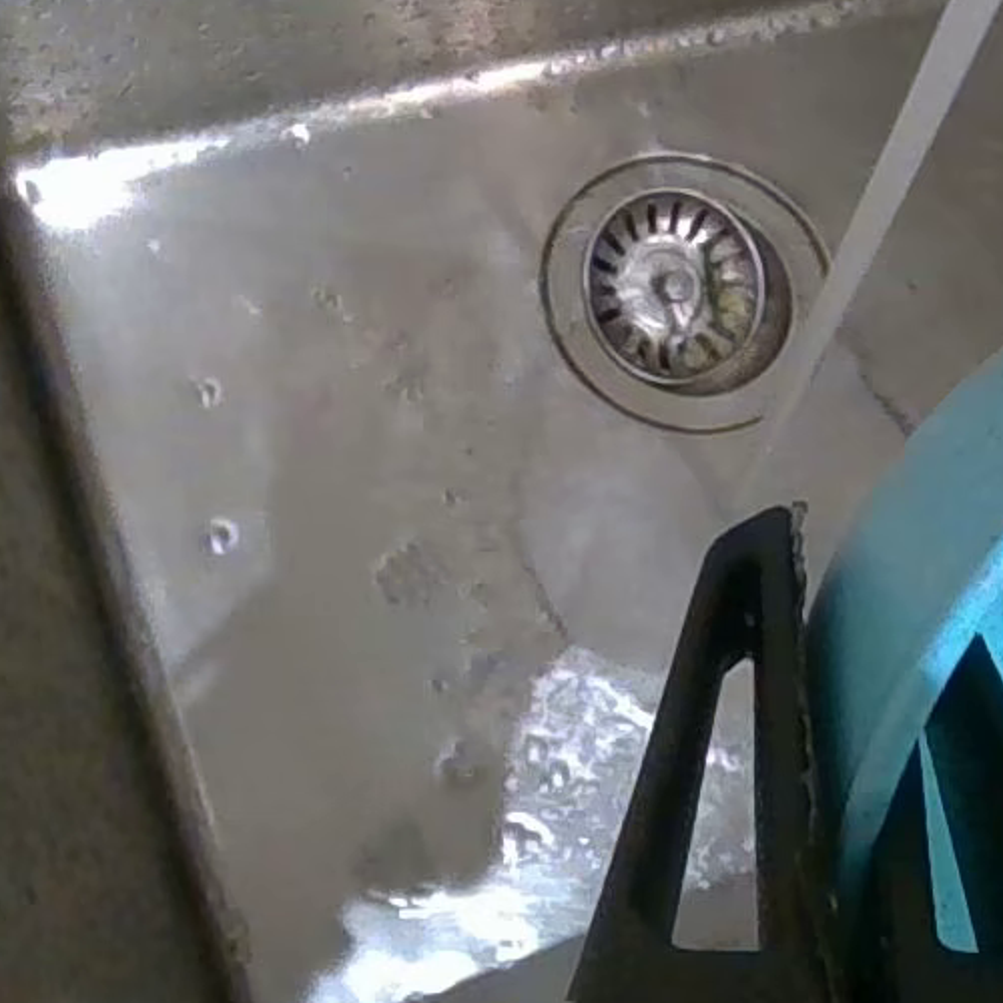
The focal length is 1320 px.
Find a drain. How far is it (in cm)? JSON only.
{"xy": [685, 255], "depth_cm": 51.2}
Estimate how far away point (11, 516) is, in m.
0.36
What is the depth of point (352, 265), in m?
0.48
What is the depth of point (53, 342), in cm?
45.1
